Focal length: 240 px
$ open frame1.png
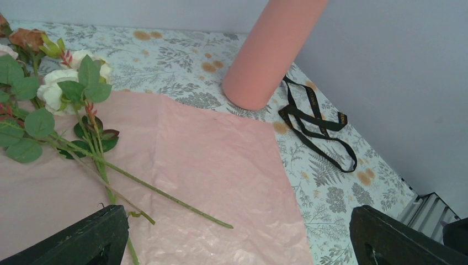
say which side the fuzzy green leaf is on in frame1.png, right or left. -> Left
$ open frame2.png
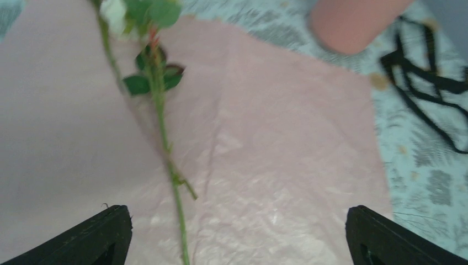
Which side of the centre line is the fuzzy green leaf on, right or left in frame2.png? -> Left
